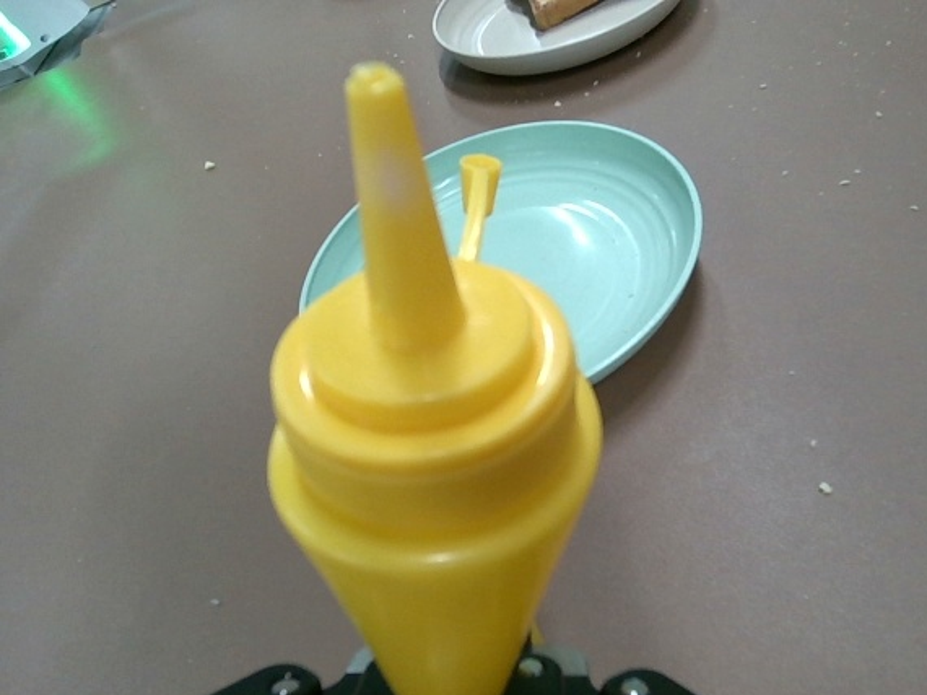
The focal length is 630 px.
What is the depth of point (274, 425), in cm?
30.9
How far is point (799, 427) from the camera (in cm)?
23.4
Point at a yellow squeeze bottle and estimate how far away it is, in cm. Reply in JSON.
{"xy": [435, 443], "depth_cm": 6.9}
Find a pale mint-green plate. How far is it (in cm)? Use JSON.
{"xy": [594, 220], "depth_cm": 32.4}
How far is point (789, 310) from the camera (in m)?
0.266
